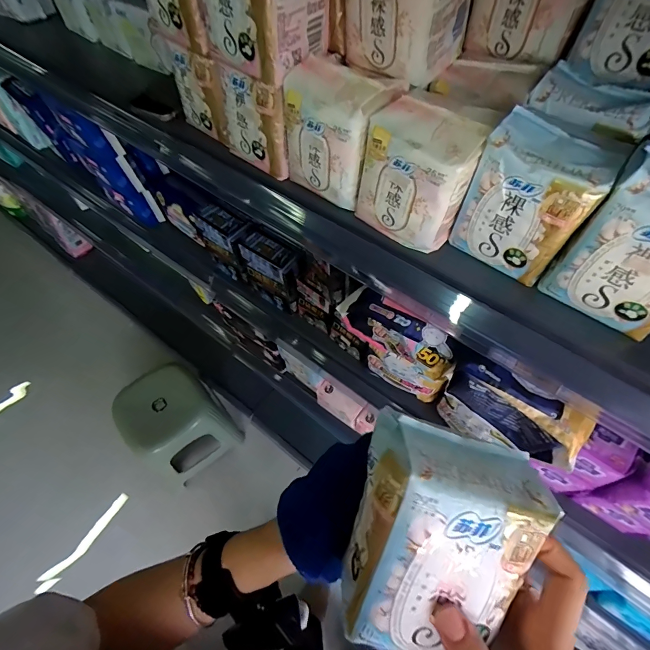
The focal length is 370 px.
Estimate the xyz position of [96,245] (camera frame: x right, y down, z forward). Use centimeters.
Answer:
(-112.2, -39.2, 180.0)

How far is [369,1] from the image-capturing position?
33.1cm

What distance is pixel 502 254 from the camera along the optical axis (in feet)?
1.165

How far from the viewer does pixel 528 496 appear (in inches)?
8.66

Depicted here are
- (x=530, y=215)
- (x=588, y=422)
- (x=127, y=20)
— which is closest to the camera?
(x=530, y=215)

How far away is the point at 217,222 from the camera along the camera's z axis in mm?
673

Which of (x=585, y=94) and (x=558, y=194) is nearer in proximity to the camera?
(x=558, y=194)

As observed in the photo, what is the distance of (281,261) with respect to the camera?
0.617 m

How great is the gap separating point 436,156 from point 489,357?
217 mm

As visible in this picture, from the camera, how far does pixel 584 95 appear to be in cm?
32.1

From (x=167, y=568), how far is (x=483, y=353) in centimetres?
38.2

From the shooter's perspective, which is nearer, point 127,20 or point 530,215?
point 530,215

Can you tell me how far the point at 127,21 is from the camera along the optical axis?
569 mm

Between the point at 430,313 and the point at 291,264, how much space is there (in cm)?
26.3

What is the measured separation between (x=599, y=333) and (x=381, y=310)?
21.5 cm

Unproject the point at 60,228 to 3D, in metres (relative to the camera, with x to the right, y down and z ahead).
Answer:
(-1.215, -0.443, 1.680)

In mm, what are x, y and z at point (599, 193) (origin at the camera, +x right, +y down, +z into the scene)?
(200, -96, 272)

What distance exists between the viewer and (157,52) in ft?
1.857

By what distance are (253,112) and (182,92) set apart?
139mm

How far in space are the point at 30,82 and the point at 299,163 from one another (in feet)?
2.399

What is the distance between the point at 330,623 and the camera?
1193mm

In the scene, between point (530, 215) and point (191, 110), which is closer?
point (530, 215)

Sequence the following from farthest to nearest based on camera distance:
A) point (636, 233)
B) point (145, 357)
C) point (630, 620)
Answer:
point (145, 357) → point (630, 620) → point (636, 233)
